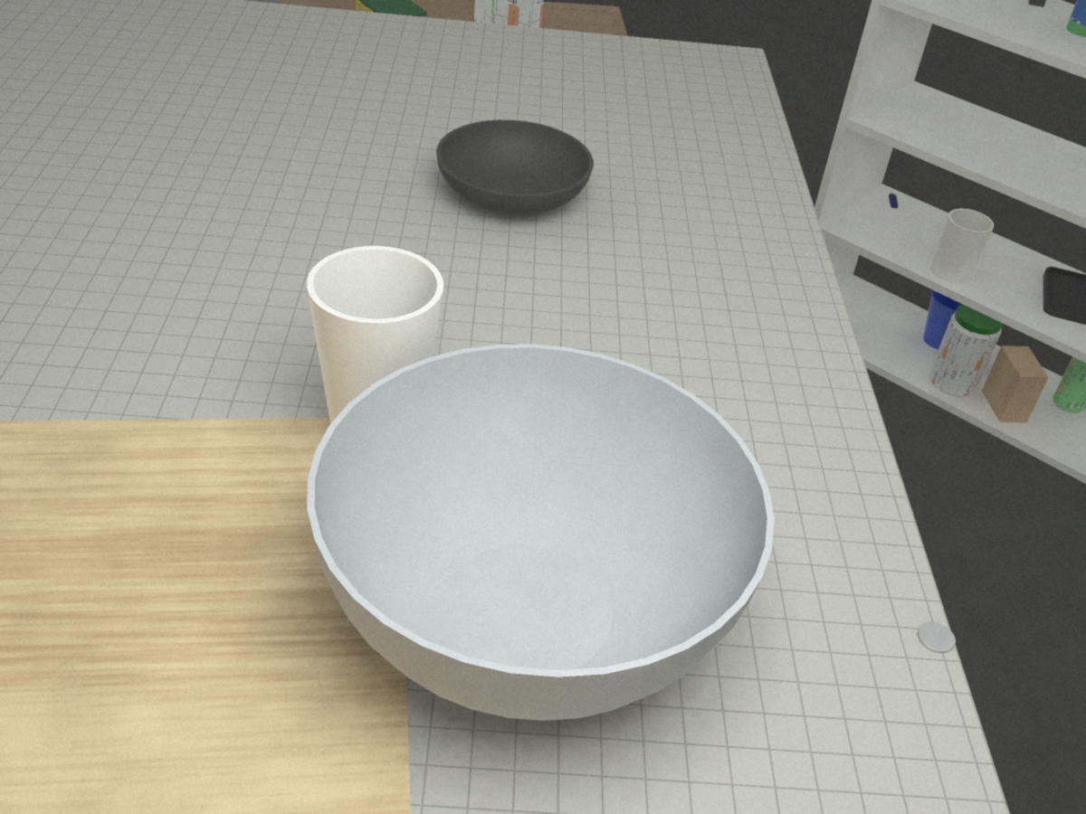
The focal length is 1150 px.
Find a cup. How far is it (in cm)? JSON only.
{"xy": [371, 296], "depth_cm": 60.3}
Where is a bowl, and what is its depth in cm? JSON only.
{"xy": [514, 165], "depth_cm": 86.9}
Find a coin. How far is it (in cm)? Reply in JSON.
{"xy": [936, 637], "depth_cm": 55.8}
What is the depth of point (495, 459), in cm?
58.5
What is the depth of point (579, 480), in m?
0.587
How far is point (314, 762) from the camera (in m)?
0.478
